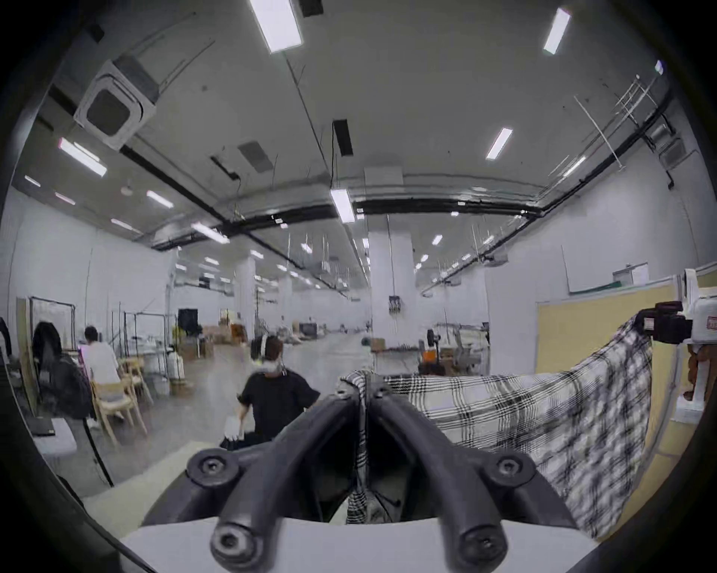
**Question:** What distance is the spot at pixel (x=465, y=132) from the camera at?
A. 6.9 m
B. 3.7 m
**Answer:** B

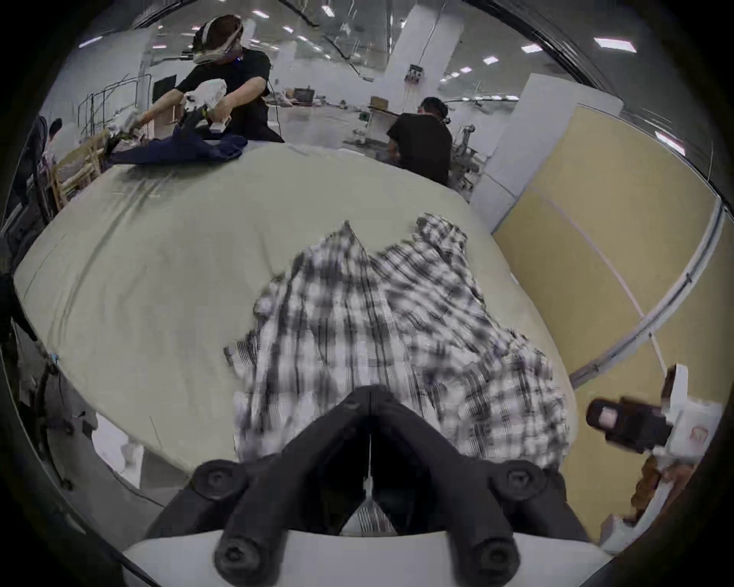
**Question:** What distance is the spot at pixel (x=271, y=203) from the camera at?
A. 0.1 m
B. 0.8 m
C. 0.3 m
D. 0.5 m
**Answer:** D

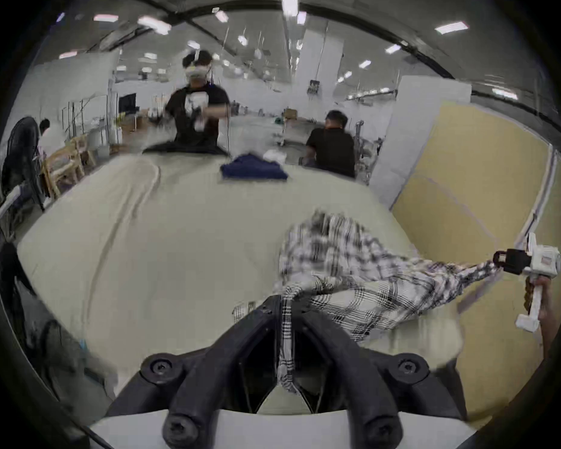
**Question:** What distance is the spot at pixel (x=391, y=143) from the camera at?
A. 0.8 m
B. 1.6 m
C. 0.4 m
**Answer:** B

